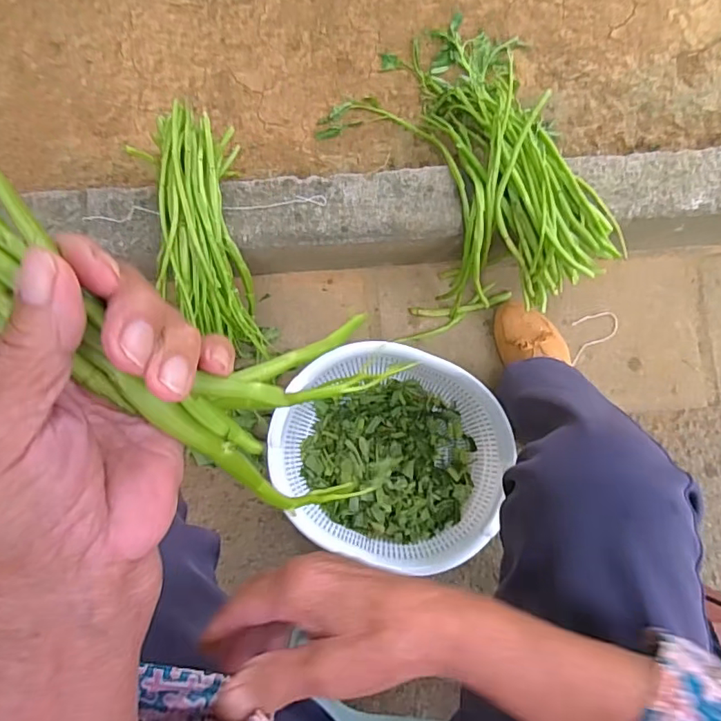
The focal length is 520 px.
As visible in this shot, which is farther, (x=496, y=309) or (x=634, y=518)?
(x=496, y=309)

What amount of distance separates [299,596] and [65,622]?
11.4 cm

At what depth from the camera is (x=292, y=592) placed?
265mm

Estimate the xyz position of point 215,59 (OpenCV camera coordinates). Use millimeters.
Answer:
(-227, -472, 818)

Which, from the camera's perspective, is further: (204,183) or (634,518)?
(204,183)

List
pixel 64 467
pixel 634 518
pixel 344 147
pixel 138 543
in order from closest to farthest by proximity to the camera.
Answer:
pixel 64 467, pixel 138 543, pixel 634 518, pixel 344 147

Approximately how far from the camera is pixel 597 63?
0.795 m

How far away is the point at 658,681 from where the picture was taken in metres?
0.241

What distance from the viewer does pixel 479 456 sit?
76.9 centimetres

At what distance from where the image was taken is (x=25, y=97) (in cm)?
81.8

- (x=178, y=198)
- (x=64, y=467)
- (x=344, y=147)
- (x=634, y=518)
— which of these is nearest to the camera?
(x=64, y=467)

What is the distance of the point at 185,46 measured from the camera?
2.706 feet

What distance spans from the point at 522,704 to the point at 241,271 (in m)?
0.604

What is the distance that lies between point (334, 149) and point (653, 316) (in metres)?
0.556

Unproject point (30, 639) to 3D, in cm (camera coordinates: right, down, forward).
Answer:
(-11.0, 9.3, 17.4)

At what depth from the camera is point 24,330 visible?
0.156 meters

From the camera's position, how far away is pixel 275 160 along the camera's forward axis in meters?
0.784

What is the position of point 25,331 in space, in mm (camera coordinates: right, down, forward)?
(-100, -9, 155)

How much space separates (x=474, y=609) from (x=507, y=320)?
0.579m

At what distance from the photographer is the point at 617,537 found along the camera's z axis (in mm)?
329

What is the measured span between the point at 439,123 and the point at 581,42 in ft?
0.908

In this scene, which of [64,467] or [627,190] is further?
[627,190]

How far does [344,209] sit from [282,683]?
1.869ft
